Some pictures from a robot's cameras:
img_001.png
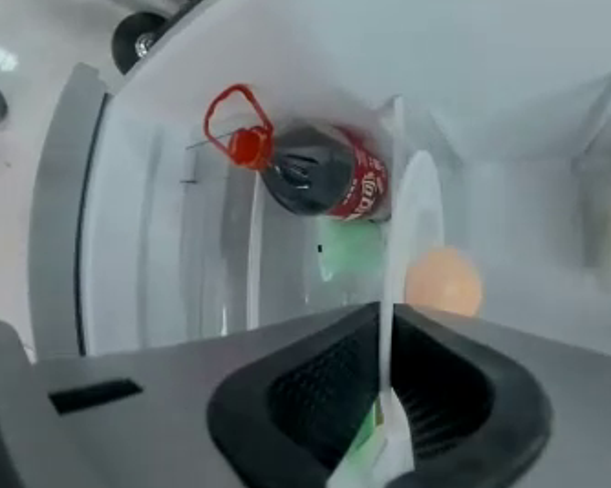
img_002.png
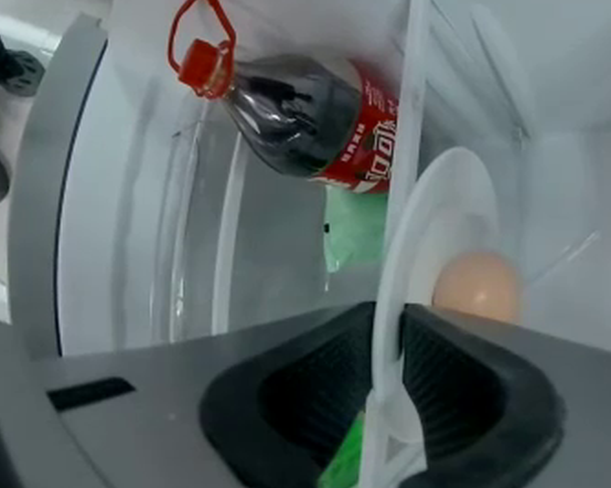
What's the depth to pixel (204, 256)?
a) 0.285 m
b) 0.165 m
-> a
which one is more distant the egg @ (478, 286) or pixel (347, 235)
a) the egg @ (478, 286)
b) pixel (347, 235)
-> b
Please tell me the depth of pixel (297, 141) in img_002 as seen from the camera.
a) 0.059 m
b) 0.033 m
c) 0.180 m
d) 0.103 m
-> c
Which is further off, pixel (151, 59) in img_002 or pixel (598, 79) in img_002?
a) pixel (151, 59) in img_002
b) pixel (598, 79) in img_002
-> a
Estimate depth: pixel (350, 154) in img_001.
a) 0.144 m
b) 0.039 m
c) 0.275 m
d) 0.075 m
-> c
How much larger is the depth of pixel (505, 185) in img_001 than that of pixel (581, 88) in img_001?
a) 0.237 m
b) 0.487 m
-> a
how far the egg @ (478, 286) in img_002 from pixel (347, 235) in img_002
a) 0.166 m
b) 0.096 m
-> a
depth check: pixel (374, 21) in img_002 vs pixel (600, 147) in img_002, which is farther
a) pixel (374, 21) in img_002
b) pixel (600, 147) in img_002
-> b
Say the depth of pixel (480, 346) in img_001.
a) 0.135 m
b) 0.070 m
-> b
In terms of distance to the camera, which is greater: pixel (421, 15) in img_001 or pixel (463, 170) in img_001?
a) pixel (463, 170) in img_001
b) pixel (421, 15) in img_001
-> a
